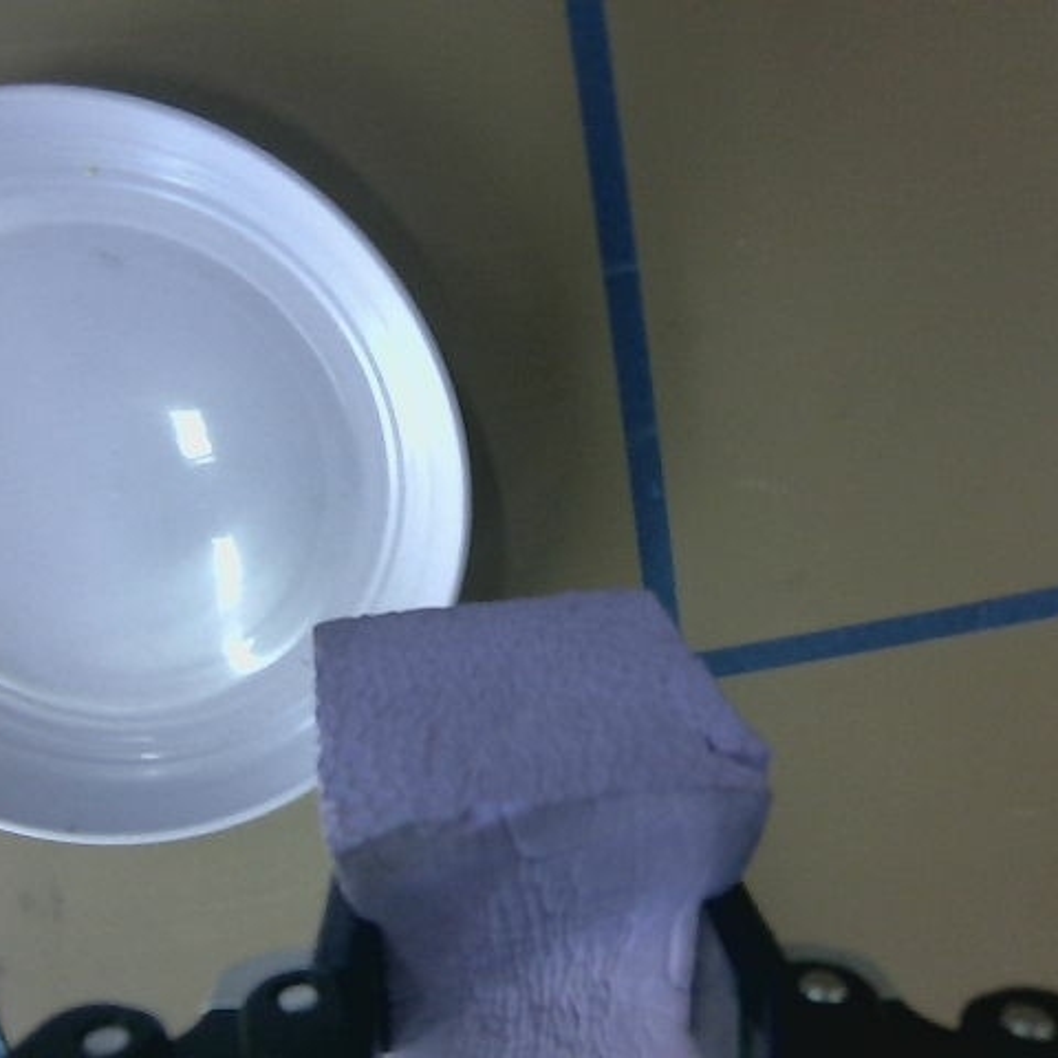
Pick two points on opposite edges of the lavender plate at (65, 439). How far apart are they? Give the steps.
Real span ≈ 19.8 cm
Edge pixels: (103, 93), (103, 845)
Span in pixels = 845 - 93 = 752 px
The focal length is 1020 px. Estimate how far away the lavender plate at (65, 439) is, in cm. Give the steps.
Distance from the camera = focal length * real span / span in pixels = 1020 * 19.8 / 752 = 26.9 cm
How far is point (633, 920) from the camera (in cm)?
13.2
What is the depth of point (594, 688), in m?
0.147
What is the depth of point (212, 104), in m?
0.259
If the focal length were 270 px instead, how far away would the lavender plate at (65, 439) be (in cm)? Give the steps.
Distance from the camera = focal length * real span / span in pixels = 270 * 19.8 / 752 = 7.1 cm
